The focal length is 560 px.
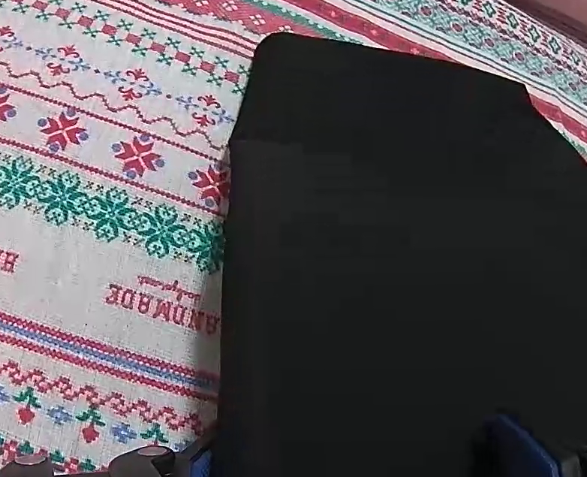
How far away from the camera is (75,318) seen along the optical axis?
0.489 ft

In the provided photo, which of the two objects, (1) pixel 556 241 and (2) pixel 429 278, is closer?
(2) pixel 429 278

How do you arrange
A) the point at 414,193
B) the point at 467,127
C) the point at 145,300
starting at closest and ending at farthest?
1. the point at 145,300
2. the point at 414,193
3. the point at 467,127

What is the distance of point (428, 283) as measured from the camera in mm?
179

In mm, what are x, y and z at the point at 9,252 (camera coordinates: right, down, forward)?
(-84, 2, 150)

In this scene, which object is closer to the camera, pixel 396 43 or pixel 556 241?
pixel 556 241

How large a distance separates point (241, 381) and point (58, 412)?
0.051m

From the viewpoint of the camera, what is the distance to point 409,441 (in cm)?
15.0

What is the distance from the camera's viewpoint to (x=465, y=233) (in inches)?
7.63

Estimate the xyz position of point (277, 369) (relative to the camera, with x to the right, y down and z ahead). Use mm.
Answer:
(-5, 35, 147)

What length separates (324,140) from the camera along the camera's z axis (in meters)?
0.201

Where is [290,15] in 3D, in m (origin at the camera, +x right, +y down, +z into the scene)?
(-0.004, -0.102, 0.244)

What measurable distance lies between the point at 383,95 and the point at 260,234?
94mm

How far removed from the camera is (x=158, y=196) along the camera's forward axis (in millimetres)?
176

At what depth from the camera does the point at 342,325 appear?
0.161 metres

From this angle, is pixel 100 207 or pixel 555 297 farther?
pixel 555 297

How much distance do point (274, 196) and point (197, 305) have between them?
0.041 metres

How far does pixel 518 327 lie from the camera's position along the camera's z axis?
0.183 m

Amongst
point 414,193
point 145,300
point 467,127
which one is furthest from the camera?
point 467,127

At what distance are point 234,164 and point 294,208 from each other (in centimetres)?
2.6

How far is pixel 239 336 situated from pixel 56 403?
54 millimetres

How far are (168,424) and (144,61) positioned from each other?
0.427ft

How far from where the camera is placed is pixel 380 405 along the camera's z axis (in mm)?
153
